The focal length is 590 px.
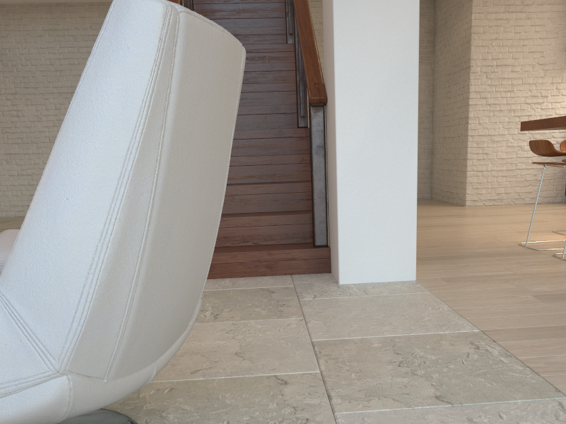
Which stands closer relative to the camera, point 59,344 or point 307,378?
point 59,344

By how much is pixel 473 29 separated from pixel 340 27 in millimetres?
4906

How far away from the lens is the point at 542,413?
1540 millimetres

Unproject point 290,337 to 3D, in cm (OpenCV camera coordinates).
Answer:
(3, 51, 236)

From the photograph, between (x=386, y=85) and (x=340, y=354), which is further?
(x=386, y=85)

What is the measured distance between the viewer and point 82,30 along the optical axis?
28.9ft

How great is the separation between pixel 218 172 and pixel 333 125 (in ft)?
6.74

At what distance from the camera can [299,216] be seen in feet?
12.7

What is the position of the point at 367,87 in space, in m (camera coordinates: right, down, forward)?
(0.45, -0.64, 3.24)

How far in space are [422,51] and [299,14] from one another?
5231 millimetres

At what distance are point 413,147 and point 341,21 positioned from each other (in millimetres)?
737

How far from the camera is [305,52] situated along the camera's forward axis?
12.9ft

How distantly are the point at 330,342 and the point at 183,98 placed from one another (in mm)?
1403

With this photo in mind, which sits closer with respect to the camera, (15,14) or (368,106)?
(368,106)

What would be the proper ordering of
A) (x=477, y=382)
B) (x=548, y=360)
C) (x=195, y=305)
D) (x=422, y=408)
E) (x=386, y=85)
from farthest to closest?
(x=386, y=85) > (x=548, y=360) > (x=477, y=382) > (x=422, y=408) > (x=195, y=305)

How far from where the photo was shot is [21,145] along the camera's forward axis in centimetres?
890

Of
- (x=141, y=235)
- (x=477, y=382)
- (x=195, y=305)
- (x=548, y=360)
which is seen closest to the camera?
(x=141, y=235)

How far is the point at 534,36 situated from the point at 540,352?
647 centimetres

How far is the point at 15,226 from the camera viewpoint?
753 centimetres

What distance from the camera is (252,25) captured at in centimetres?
597

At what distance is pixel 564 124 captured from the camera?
4120mm

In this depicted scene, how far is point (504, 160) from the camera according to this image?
7665mm

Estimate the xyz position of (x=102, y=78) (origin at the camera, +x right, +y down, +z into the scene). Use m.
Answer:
(-0.29, -0.21, 1.01)
